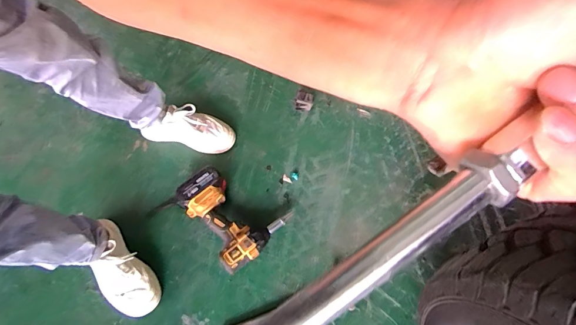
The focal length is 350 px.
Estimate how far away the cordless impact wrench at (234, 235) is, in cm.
85.5
